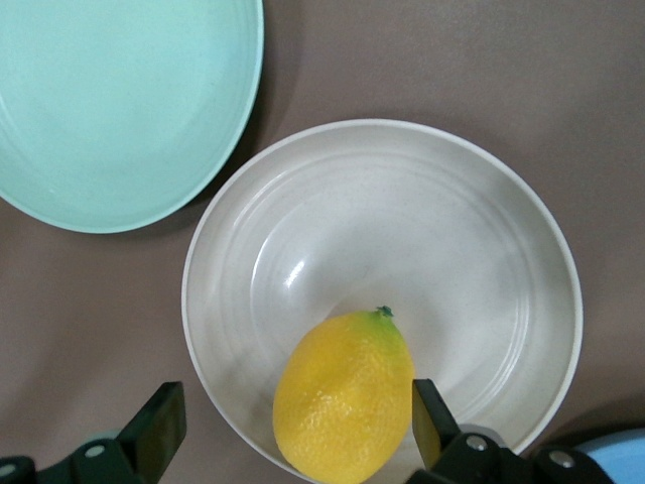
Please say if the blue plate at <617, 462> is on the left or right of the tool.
Right, judging by the image.
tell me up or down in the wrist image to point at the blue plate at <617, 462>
Down from the camera's view.
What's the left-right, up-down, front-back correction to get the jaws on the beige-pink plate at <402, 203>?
5.0cm to the right, 7.6cm up and 3.8cm forward, gripper frame.
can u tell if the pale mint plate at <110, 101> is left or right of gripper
left
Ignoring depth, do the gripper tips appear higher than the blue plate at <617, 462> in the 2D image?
Yes.
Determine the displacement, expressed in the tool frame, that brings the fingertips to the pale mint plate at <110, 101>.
The fingertips will meet the pale mint plate at <110, 101> after a gripper-frame move of 11.1cm to the left, 13.3cm up and 7.3cm forward.
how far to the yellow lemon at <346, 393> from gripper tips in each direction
The move is 1.9cm to the right, 0.0cm down and 0.6cm back.
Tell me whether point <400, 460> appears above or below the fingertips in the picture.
In the picture, point <400, 460> is below the fingertips.
